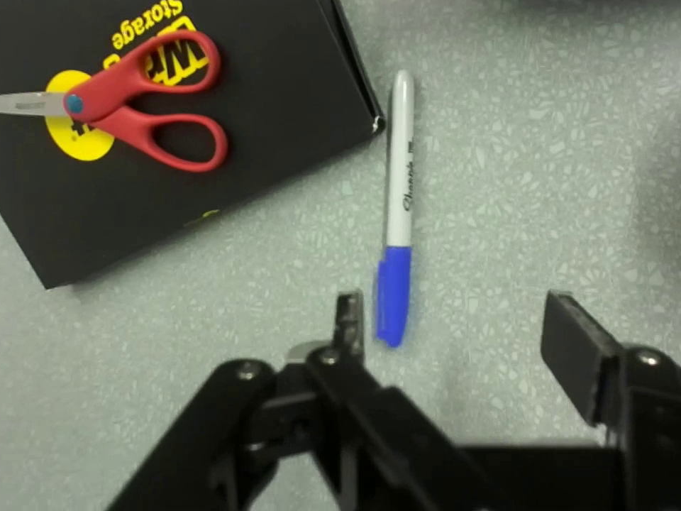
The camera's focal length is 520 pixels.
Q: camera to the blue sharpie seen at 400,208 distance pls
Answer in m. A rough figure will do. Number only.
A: 0.26
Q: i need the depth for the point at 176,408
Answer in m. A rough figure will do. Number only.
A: 0.34
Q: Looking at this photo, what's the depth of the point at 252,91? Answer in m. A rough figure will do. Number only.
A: 0.26
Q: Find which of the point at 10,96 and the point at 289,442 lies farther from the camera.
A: point at 10,96
